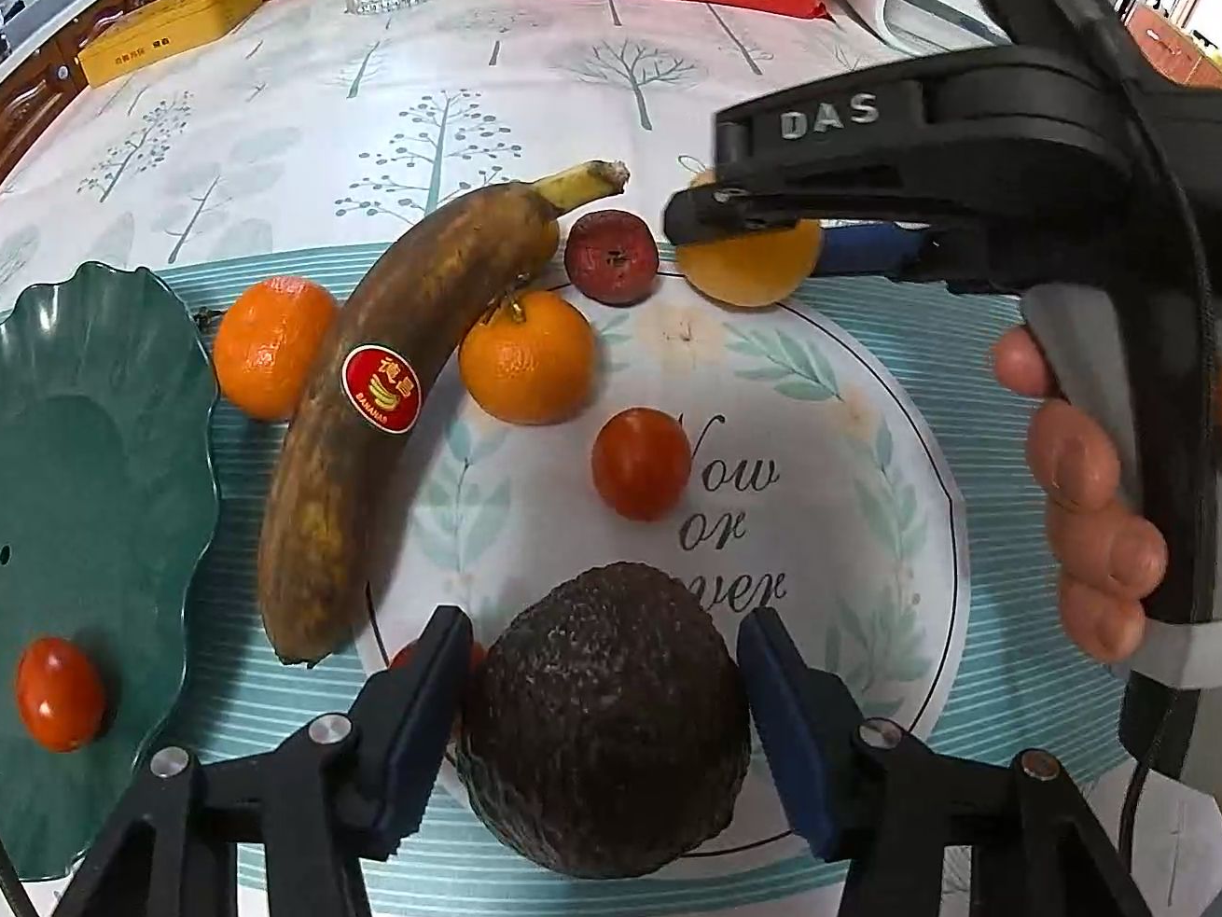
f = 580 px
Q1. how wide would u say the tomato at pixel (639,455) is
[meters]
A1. 0.027 m or so.

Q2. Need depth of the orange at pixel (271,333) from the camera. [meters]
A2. Estimated at 0.143 m.

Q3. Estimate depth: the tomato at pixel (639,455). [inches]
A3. 5.9 in from the camera.

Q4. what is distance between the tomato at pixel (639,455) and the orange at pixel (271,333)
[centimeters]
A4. About 11.1 cm apart.

